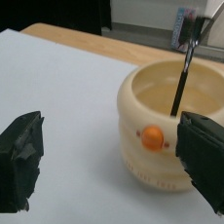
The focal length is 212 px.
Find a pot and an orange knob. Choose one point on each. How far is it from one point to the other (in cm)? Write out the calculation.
Pot: pixel (145, 165), depth ≈ 19.6 cm
Orange knob: pixel (154, 136), depth ≈ 15.7 cm
Difference in the image plane ≈ 3.0 cm
Depth difference = 19.6 - 15.7 = 3.9 cm
Straight-line distance = sqrt(difference in the image plane^2 + depth difference^2) = sqrt(3.0^2 + 3.9^2) = 4.9 cm
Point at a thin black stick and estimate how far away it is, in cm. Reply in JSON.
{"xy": [182, 79], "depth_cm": 20.3}
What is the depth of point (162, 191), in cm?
21.6
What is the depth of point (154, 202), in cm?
20.9
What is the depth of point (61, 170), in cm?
25.1
